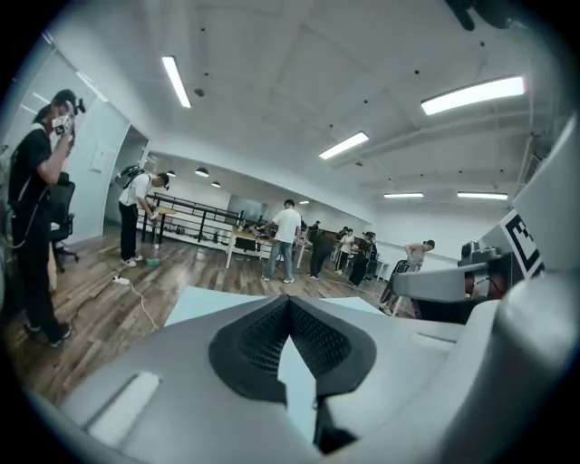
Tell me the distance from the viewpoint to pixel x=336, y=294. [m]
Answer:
2.59
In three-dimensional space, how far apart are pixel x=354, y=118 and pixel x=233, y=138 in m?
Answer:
3.08
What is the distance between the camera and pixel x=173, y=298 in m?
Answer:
1.20
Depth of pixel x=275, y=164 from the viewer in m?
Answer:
3.77
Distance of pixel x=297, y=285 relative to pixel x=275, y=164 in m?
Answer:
3.29
